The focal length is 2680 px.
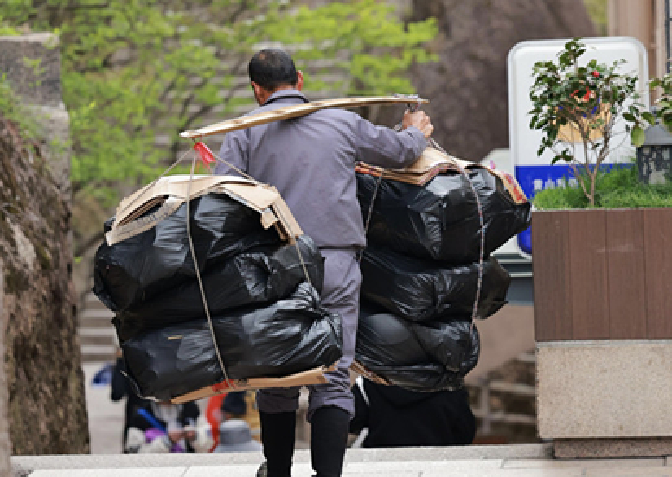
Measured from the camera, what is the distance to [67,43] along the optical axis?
103 ft

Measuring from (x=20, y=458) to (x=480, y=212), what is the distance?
3207mm

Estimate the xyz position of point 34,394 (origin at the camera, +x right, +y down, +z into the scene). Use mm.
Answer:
(-2038, 1058, 18109)

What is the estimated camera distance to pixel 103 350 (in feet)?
161

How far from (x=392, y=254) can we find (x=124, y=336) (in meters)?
1.62

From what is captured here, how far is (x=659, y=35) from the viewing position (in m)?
19.8

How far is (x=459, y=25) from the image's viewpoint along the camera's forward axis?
52.1m

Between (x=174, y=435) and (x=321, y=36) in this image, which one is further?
(x=321, y=36)

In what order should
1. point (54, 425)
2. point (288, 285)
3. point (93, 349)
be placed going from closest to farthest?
point (288, 285) < point (54, 425) < point (93, 349)

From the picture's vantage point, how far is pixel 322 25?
32.8m

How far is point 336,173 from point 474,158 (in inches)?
1575

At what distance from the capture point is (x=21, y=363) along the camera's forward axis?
57.8ft

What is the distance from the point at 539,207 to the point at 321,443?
2838mm

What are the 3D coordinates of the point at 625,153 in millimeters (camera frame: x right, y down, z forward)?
(1542, -451, 14294)

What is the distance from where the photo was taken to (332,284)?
1006cm

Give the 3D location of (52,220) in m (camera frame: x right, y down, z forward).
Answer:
(-2.20, -0.14, 20.76)

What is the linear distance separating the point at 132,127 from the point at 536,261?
72.5 ft

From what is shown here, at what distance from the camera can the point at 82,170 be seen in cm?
2955

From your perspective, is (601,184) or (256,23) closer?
(601,184)

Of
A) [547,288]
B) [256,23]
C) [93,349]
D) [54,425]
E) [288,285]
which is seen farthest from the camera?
[93,349]

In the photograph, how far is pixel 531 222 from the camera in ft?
39.1

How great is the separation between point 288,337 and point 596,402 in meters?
2.97

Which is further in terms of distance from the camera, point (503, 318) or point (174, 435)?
point (503, 318)
